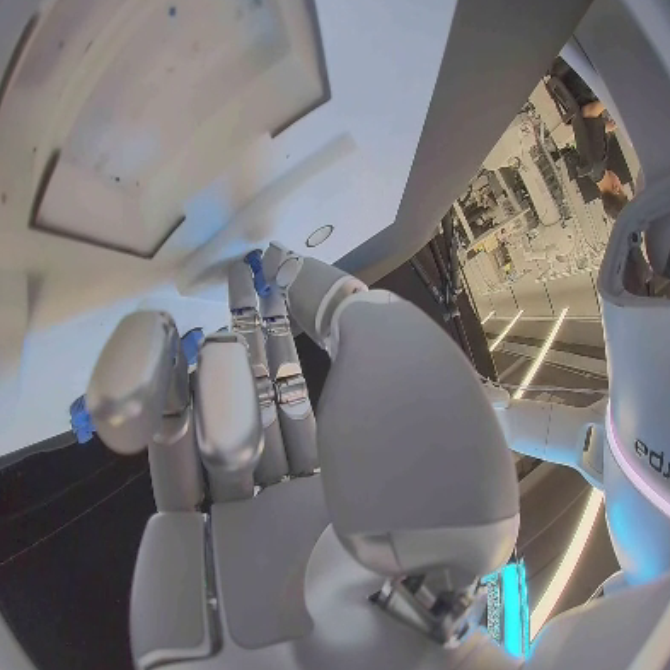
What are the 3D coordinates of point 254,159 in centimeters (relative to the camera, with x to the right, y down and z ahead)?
(-2.9, -5.2, 7.3)

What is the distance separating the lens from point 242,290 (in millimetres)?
123

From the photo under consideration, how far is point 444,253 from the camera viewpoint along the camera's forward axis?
66.5cm

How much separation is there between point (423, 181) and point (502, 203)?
368.4 centimetres

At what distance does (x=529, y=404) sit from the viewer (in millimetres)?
354

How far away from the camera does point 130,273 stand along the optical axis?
0.247 ft

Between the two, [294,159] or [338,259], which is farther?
[338,259]

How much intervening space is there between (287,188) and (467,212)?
3.919m

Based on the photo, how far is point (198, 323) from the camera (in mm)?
157

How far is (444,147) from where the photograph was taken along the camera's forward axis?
0.490 feet

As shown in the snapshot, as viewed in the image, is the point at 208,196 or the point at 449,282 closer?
the point at 208,196

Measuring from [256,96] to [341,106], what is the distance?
0.050 meters

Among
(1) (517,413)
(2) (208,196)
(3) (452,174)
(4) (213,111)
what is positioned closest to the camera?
(4) (213,111)

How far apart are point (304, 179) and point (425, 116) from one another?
0.259 feet

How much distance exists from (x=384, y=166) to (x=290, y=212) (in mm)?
68

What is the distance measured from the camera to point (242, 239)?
111 mm

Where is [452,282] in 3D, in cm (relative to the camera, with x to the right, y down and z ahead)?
(35.7, -12.9, 64.0)

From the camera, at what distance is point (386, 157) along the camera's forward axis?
0.124m

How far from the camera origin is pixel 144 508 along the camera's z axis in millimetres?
515

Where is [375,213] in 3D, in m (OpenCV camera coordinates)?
(0.037, -0.088, 0.196)

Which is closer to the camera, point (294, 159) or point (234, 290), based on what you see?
point (294, 159)

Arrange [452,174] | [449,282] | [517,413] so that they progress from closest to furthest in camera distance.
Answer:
[452,174] → [517,413] → [449,282]
